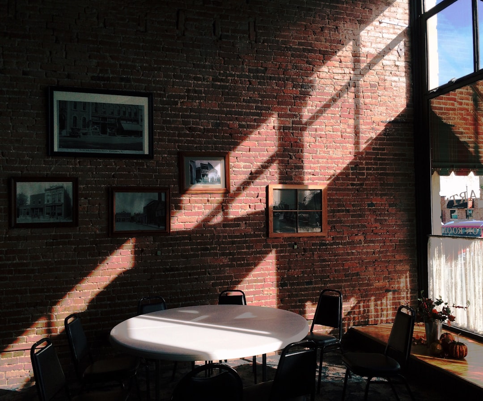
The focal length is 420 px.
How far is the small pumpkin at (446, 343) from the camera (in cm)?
448.4
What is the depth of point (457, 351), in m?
4.383
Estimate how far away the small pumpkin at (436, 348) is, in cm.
450.4
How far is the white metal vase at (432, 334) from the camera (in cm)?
464.1
